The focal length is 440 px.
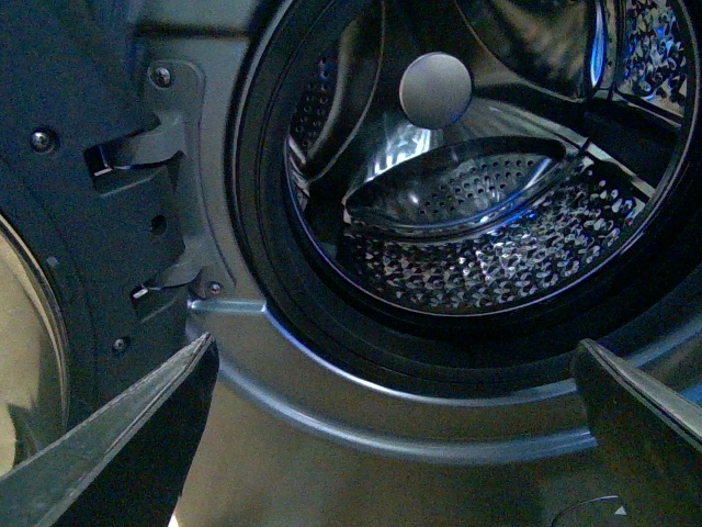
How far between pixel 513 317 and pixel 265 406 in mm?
253

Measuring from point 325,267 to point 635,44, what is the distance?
48.5 cm

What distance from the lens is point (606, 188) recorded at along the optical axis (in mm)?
525

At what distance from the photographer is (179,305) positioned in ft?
0.974

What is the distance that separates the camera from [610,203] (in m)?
0.488

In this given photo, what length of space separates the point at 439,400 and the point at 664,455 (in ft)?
1.112

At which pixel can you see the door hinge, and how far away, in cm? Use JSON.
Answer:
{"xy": [143, 154], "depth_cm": 24.1}

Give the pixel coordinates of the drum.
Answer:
[484,220]

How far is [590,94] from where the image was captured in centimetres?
64.4

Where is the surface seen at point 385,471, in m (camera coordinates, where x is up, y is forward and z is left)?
(-0.203, 0.439, -0.035)

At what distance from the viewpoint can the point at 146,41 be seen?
0.779ft

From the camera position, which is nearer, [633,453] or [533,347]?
[633,453]

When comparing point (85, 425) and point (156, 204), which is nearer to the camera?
point (85, 425)

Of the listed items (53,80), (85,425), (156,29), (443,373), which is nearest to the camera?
(85,425)

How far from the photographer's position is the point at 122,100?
8.44 inches

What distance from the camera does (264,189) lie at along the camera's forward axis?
0.294m

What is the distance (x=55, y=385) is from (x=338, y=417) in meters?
0.253

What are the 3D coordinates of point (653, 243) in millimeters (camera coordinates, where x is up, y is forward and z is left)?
(24, 382, -266)

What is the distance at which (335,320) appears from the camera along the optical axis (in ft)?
1.210
